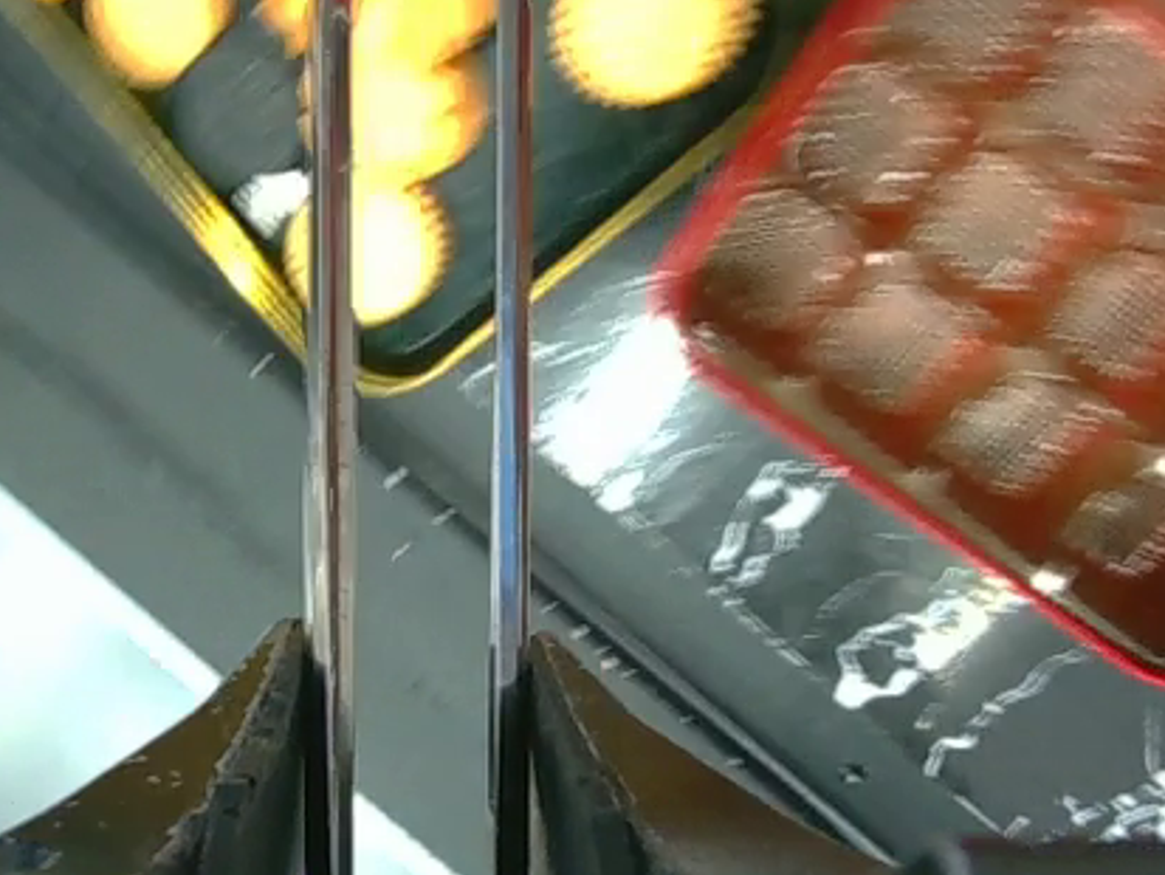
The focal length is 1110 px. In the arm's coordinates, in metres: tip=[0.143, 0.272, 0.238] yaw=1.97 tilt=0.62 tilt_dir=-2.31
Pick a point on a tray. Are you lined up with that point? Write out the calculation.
Tray: pixel (605, 165)
Going straight down, the gripper lands at: (629, 350)
Gap right in the image ≈ -0.009 m
Gap up in the image ≈ 0.058 m
Image right, in the arm's axes = (cos(yaw), sin(yaw)) = (cos(1.97), sin(1.97)) = (-0.389, 0.921)
Image up, in the arm's axes = (-sin(yaw), cos(yaw)) = (-0.921, -0.389)
Move = gap right × image right + gap up × image up = -0.009 × (-0.389, 0.921) + 0.058 × (-0.921, -0.389) = (-0.050, -0.031) m
Target = tip + move = (0.143, 0.272) + (-0.050, -0.031) = (0.093, 0.241) m
Distance to move = √((-0.050)² + (-0.031)²) = 0.059 m
Lined up (within 0.02 m)? 0.059 ≥ 0.02, so no
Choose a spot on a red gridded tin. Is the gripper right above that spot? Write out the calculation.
Red gridded tin: pixel (999, 261)
Going straight down, the gripper lands at: (629, 350)
Gap right in the image ≈ 0.105 m
Gap up in the image ≈ 0.032 m
Image right, in the arm's axes = (cos(yaw), sin(yaw)) = (cos(1.97), sin(1.97)) = (-0.389, 0.921)
Image up, in the arm's axes = (-sin(yaw), cos(yaw)) = (-0.921, -0.389)
Move = gap right × image right + gap up × image up = 0.105 × (-0.389, 0.921) + 0.032 × (-0.921, -0.389) = (-0.070, 0.084) m
Target = tip + move = (0.143, 0.272) + (-0.070, 0.084) = (0.073, 0.356) m
Distance to move = √((-0.070)² + 0.084²) = 0.109 m
Lined up (within 0.02 m)? 0.109 ≥ 0.02, so no
